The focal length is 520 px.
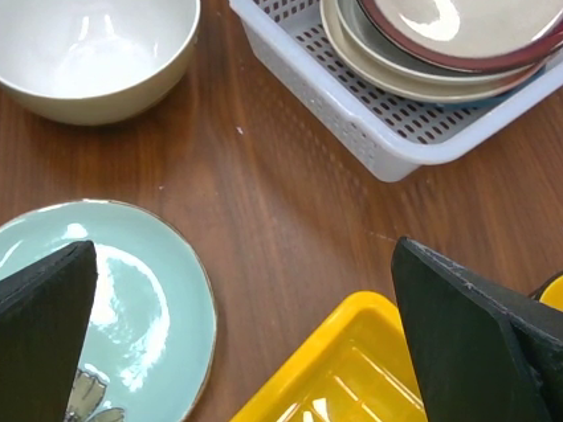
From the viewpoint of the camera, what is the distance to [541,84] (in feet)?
1.20

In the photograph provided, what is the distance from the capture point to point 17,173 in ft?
1.39

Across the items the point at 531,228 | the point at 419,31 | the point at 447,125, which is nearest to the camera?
the point at 419,31

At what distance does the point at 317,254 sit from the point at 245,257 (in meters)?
0.06

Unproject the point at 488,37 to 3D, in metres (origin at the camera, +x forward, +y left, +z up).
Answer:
(0.410, -0.161, 0.136)

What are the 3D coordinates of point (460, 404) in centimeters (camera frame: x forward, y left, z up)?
(10.7, -3.5, -3.8)

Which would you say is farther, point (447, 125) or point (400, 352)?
point (447, 125)

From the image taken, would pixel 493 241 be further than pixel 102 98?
Yes

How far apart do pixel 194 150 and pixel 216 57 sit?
4.32 inches

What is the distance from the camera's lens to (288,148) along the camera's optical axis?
456 mm

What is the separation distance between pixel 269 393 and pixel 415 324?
19.1cm

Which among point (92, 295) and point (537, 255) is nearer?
point (92, 295)

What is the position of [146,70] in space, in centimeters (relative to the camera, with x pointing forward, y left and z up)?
(45.8, 12.2, 12.7)

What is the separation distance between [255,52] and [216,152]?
0.354ft

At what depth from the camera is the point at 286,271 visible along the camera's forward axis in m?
0.40

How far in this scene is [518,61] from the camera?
0.39 metres

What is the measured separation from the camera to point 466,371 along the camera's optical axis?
0.10 m

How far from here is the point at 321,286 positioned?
40.1cm

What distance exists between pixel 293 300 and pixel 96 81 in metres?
0.26

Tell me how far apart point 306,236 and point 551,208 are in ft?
0.68

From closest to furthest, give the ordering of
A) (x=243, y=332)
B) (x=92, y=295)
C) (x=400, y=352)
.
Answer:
1. (x=92, y=295)
2. (x=400, y=352)
3. (x=243, y=332)

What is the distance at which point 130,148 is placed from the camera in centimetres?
44.5

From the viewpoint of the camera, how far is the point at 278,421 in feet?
1.15
